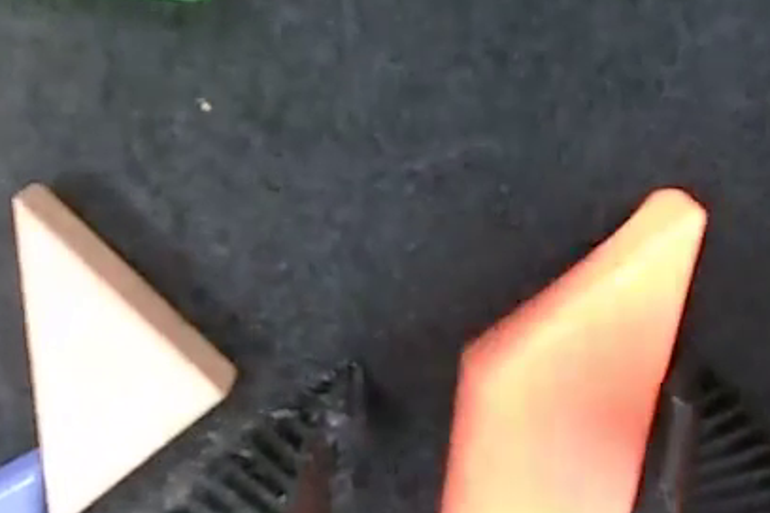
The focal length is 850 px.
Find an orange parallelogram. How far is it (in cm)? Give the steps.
Pixel: (557, 395)
Edges: (455, 408), (641, 456)
Size in the image = √((641 - 455)² + (456 - 408)²) = 192 px
True size ≈ 2.7 cm
Depth = focal length × true size / size in the image = 850 × 2.7 / 192 = 12.0 cm
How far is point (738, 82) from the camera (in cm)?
10.7
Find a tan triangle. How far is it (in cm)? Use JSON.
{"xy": [125, 372], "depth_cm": 11.2}
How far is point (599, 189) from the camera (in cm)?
11.2
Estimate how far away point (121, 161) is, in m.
0.112
